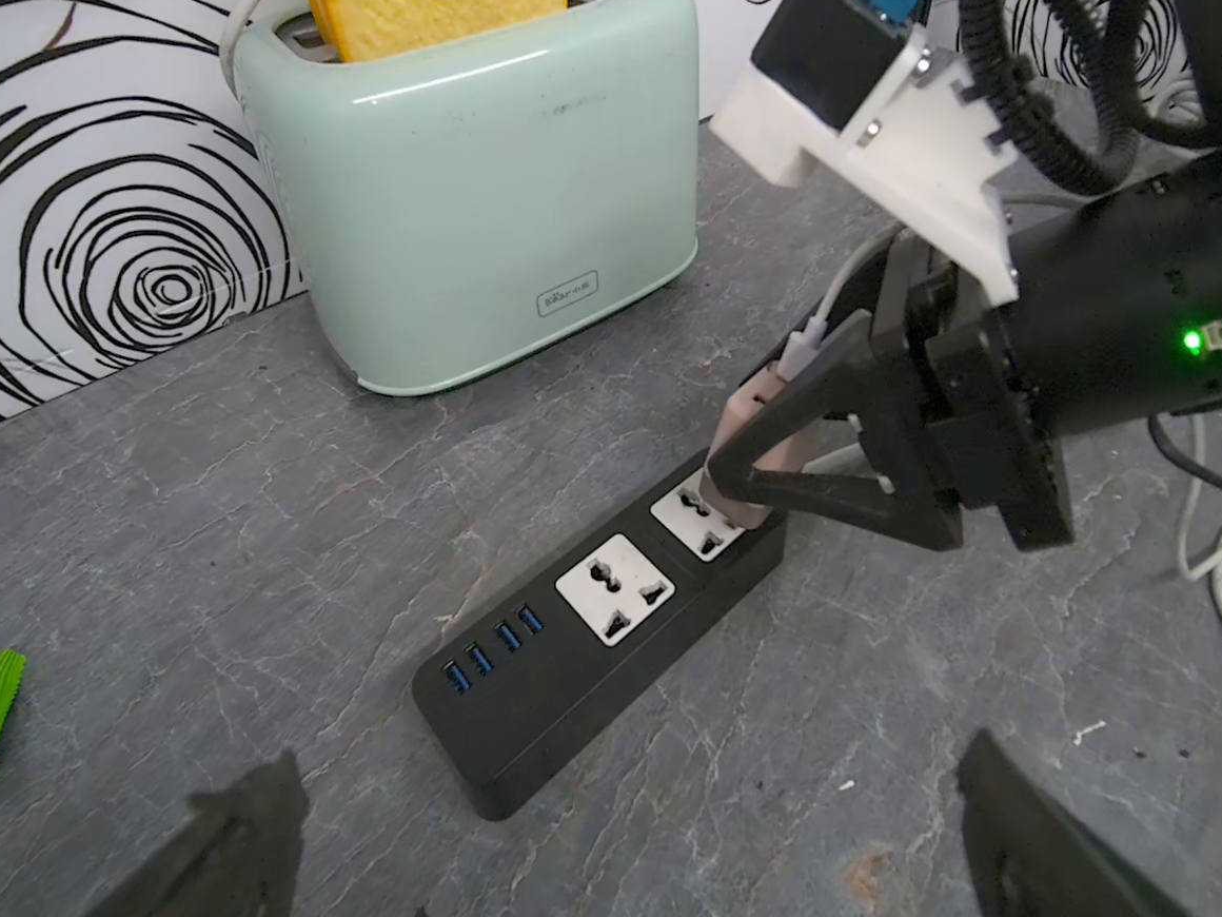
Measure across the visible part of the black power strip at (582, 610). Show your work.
Actual size ≈ 5.7 cm
Endpoints: (542, 567), (650, 684)
Apparent size = sqrt((650 - 542)^2 + (684 - 567)^2) = 159 px
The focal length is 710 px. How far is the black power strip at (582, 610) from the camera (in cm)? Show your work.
Depth = focal length * actual size / apparent size = 710 * 5.7 / 159 = 25.5 cm
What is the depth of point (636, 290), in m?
0.41
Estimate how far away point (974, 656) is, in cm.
27.6
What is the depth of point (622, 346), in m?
0.41
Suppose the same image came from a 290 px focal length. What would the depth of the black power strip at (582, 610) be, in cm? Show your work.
Depth = focal length * actual size / apparent size = 290 * 5.7 / 159 = 10.4 cm
